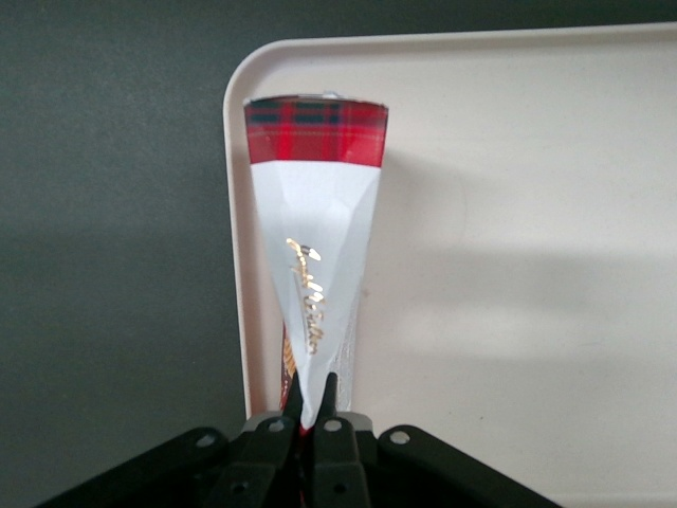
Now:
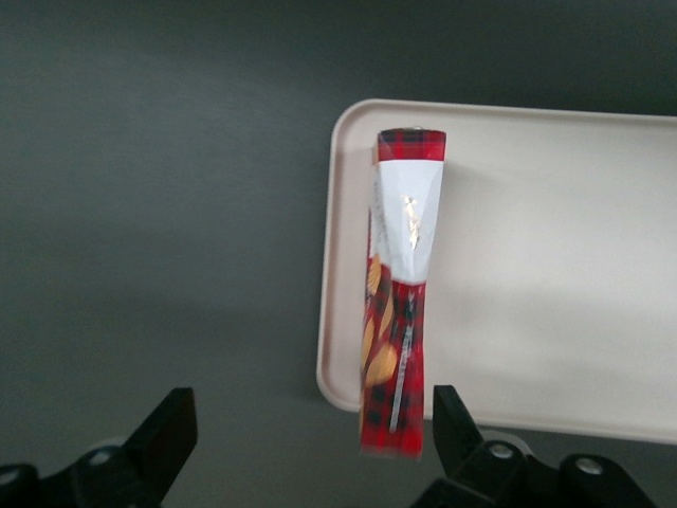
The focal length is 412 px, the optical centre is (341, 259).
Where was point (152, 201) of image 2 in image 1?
out of view
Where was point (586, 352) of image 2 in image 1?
[652, 394]
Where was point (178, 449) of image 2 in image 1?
on the gripper
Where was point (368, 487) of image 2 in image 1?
out of view
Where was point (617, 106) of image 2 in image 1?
[674, 10]
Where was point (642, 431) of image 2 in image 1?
out of view
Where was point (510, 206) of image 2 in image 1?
[518, 189]
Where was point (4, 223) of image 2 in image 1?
out of view
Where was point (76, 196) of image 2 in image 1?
out of view
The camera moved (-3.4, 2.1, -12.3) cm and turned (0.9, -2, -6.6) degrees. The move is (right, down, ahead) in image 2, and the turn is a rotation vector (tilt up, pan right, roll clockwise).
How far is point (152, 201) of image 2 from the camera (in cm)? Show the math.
Same point in image 1: out of view, so can't triangulate
Depth by eye ≈ 36.0 cm
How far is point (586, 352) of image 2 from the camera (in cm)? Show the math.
Same point in image 1: (652, 394)
Lens distortion: small
Corrected for the turn = (652, 394) rotated by (-0.9, 2, 6.6) degrees = (658, 442)
Parallax in y = 442 - 352 = 90 px
Pixels from centre = 442 - 259 = 183 px
Depth = (focal length * move down - pixels from centre * move ahead) / parallax = (412 * 2.1 - 183 * (-12.3)) / 90 = (865.2 - (-2250.9)) / 90 = 3116.1 / 90 = 34.6 cm
